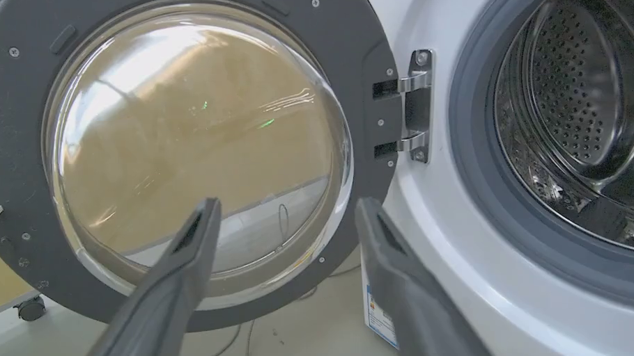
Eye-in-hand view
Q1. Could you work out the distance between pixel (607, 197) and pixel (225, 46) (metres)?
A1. 0.710 metres

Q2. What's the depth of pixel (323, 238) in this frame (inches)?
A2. 14.8 inches

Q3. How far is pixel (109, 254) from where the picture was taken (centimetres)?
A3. 30.0 centimetres

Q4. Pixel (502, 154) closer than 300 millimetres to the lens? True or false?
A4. False

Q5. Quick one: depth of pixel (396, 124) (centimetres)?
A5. 42.0 centimetres

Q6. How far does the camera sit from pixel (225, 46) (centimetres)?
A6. 30.9 centimetres

